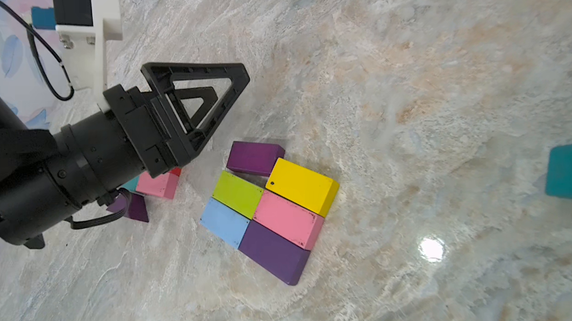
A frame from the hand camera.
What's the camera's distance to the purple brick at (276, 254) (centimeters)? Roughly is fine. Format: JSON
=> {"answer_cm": 26}
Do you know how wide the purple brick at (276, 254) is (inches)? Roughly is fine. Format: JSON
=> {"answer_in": 1}
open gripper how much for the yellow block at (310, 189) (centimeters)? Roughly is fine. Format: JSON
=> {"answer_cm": 3}
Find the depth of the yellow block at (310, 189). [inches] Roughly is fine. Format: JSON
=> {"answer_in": 10}
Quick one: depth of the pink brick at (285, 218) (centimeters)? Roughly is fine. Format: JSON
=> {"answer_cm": 27}
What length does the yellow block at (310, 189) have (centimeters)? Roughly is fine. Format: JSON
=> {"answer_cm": 6}
